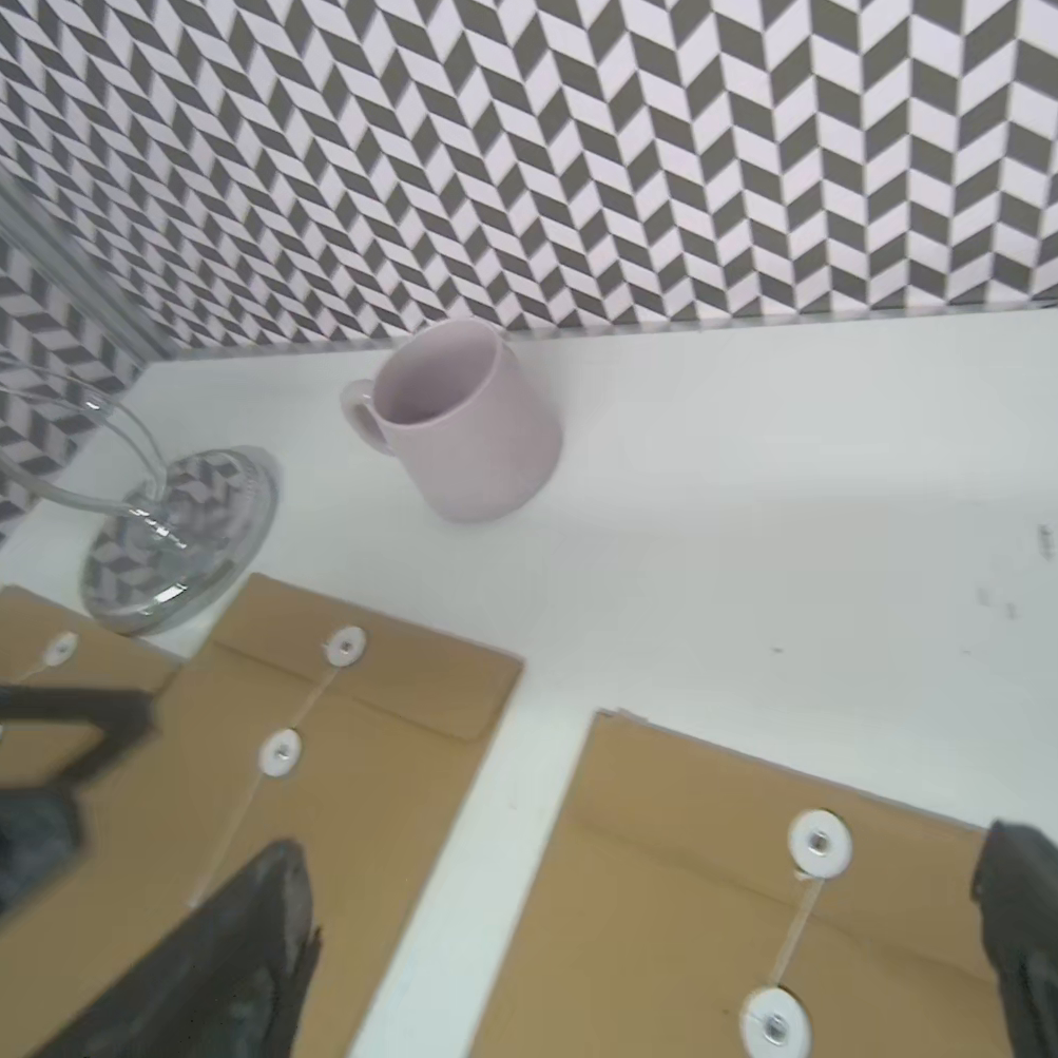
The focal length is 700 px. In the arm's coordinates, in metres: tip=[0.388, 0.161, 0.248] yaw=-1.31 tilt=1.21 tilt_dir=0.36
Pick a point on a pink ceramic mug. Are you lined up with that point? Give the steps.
Pink ceramic mug: pixel (483, 460)
Where the gripper would land if lowered vertically: (780, 1036)
Offset right in the image ≈ -0.134 m
Offset up in the image ≈ 0.263 m
Image right, in the arm's axes = (cos(yaw), sin(yaw)) = (cos(-1.31), sin(-1.31)) = (0.258, -0.966)
Image up, in the arm's axes = (-sin(yaw), cos(yaw)) = (0.966, 0.258)
Move = offset right · image right + offset up · image up = -0.134 · (0.258, -0.966) + 0.263 · (0.966, 0.258) = (0.219, 0.197) m
New position = tip + move = (0.388, 0.161) + (0.219, 0.197) = (0.607, 0.358) m
Length of the move = √(0.219² + 0.197²) = 0.295 m
Lined up (within 0.02 m)? 0.295 ≥ 0.02, so no
